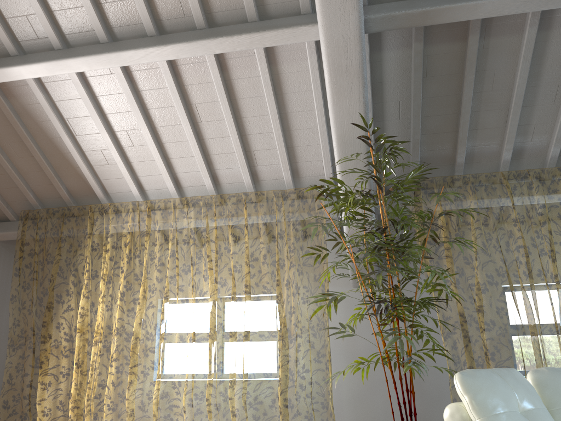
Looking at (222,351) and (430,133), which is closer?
(430,133)

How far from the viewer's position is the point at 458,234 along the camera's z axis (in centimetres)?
1051

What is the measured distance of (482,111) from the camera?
4.38 meters

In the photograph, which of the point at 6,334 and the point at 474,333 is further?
the point at 474,333

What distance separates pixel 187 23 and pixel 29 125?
208 cm

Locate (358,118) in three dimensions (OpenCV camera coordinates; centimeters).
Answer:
(61, -73, 384)

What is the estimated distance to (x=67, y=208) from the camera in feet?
47.1

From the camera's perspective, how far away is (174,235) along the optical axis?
536 inches

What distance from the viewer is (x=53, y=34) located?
13.3ft

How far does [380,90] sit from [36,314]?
1342 centimetres

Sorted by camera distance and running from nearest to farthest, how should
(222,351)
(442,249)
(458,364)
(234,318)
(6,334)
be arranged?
1. (6,334)
2. (458,364)
3. (442,249)
4. (222,351)
5. (234,318)

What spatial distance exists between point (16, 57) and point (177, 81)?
137cm

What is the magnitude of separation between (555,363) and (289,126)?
732 centimetres

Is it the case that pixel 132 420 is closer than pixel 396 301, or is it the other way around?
pixel 396 301

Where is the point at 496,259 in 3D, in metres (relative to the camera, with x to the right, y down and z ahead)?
(4.41, 1.00, 9.91)

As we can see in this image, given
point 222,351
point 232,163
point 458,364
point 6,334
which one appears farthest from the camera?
point 222,351

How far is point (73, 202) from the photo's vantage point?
5.58m

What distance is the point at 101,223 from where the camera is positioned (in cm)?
1452

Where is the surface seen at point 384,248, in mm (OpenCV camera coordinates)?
(742, 271, 3454)

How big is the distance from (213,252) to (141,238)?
265 cm

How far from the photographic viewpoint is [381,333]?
332cm

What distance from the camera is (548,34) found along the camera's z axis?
3837mm

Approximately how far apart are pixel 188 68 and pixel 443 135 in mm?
2438
